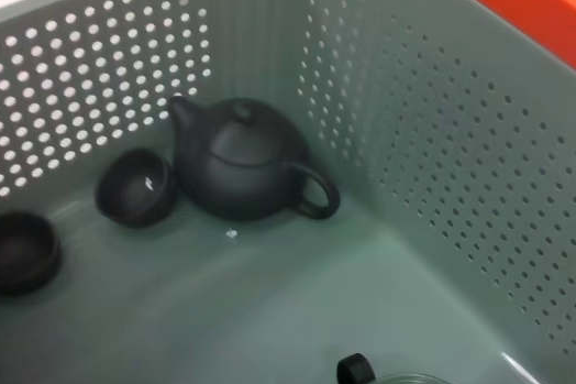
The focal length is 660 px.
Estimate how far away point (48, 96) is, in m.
0.36
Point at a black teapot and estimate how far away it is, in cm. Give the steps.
Pixel: (243, 167)
Opposite edges: (253, 100), (253, 220)
Size in pixels = 220 - 100 = 120 px
Physical size ~ 7.5 cm
Depth = focal length * physical size / size in pixels = 660 * 7.5 / 120 = 41.2 cm
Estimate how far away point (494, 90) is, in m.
0.31
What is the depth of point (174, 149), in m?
0.44
